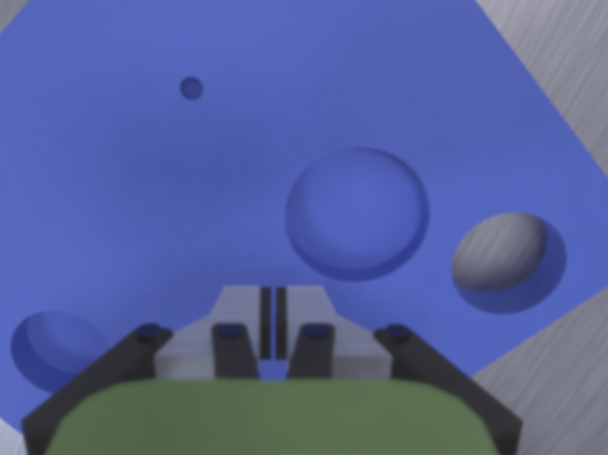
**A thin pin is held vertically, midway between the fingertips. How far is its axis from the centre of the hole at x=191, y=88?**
2 in

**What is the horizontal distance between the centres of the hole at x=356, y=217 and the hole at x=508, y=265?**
2 in

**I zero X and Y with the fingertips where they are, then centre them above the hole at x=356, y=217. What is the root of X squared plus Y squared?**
1 in

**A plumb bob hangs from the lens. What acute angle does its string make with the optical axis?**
22°

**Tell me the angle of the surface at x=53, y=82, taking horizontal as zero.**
0°

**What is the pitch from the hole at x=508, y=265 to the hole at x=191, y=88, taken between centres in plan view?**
4 in

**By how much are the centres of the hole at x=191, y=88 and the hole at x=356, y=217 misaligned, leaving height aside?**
2 in

